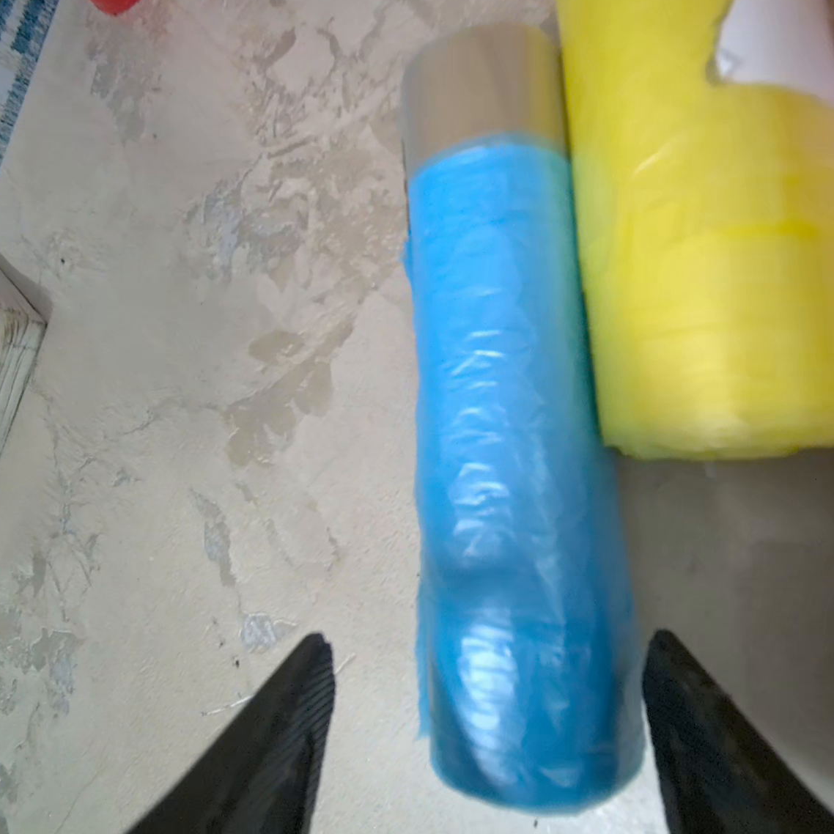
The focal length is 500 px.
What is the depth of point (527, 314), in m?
0.102
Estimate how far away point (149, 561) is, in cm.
21.4
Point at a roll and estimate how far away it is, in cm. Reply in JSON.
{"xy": [525, 637], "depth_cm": 9.3}
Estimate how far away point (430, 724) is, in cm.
10.1
